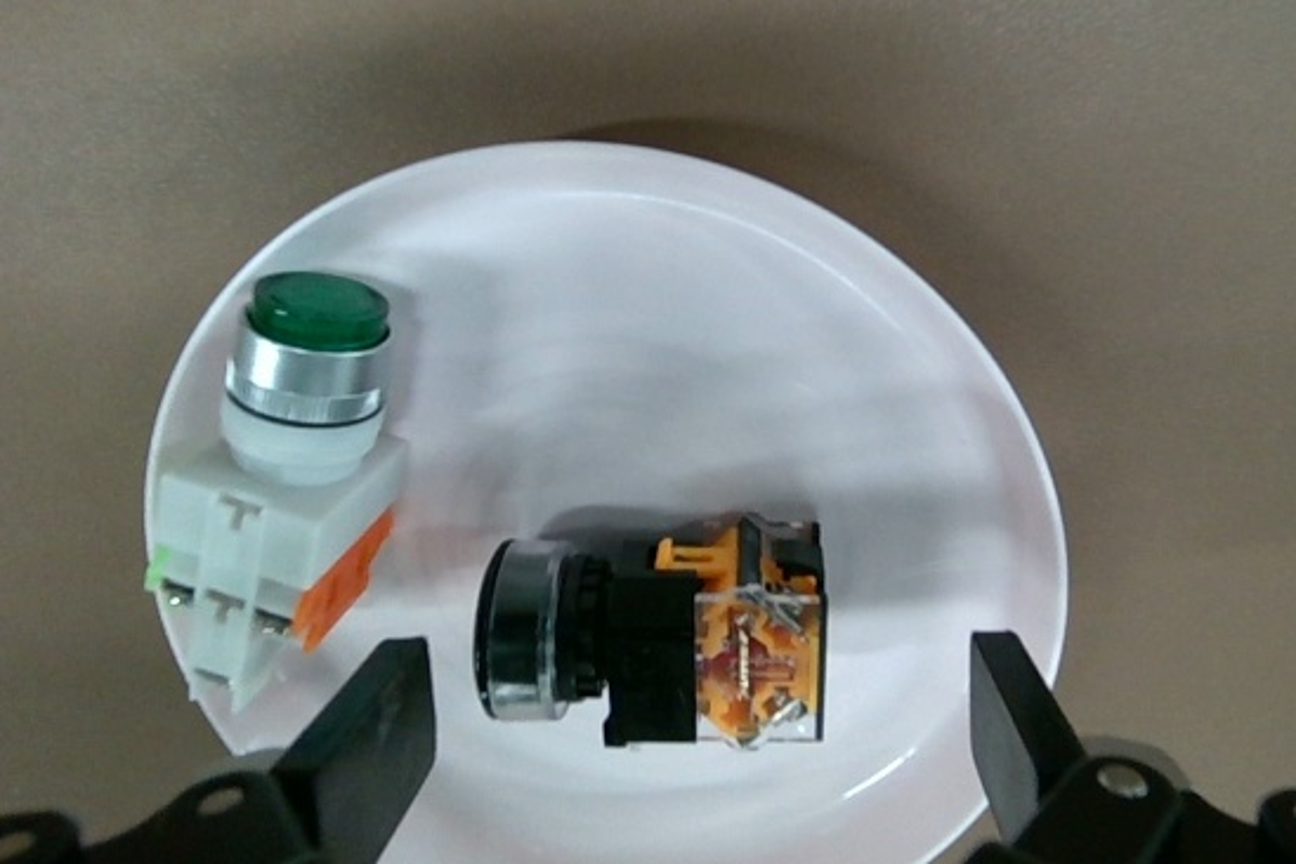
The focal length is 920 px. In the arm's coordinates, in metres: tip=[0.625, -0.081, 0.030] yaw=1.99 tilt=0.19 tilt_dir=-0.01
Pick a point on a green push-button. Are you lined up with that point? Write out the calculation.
Green push-button: at (282, 482)
Going straight down, the gripper lands at: (707, 615)
Gap right in the image ~ -0.077 m
Gap up in the image ~ 0.029 m
Image right, in the arm's axes = (cos(yaw), sin(yaw)) = (cos(1.99), sin(1.99)) = (-0.407, 0.913)
Image up, in the arm's axes = (-sin(yaw), cos(yaw)) = (-0.913, -0.407)
Move = gap right * image right + gap up * image up = -0.077 * (-0.407, 0.913) + 0.029 * (-0.913, -0.407) = (0.005, -0.082) m
Target = tip + move = (0.625, -0.081) + (0.005, -0.082) = (0.630, -0.163) m
Distance to move = sqrt(0.005**2 + (-0.082)**2) = 0.082 m
Lined up (within 0.02 m)? 0.082 >= 0.02, so no
